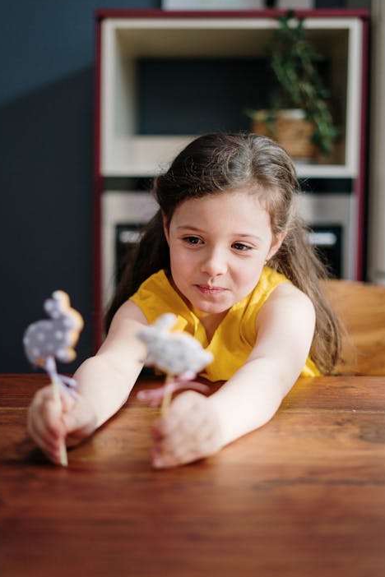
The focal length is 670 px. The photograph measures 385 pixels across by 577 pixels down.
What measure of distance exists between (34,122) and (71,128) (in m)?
0.17

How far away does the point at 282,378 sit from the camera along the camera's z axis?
882 mm

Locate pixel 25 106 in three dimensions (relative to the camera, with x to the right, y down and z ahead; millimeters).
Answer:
(-736, -805, 2971)

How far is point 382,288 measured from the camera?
1.52m

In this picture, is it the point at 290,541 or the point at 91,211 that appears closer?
the point at 290,541

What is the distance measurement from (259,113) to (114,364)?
169 cm

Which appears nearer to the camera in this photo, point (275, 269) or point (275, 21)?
point (275, 269)

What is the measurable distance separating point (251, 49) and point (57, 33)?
2.86ft

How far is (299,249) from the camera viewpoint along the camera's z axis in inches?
52.2

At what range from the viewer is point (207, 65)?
2881 millimetres

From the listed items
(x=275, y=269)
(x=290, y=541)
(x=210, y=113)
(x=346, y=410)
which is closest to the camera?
(x=290, y=541)

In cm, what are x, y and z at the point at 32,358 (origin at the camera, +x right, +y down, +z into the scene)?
(-15, 7, 65)

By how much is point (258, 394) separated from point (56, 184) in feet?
7.74

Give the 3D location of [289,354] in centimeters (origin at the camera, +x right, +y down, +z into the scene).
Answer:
(14, 9, 95)

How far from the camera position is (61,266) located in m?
3.02

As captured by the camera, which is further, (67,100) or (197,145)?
(67,100)

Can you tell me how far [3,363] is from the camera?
10.1 ft

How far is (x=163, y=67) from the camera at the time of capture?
9.49 feet

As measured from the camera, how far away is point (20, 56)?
2944 mm

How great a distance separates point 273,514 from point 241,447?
0.56 feet

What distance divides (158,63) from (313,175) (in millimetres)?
1001

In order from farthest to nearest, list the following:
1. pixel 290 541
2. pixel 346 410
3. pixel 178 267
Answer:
pixel 178 267 → pixel 346 410 → pixel 290 541

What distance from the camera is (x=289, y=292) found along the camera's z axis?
116 cm
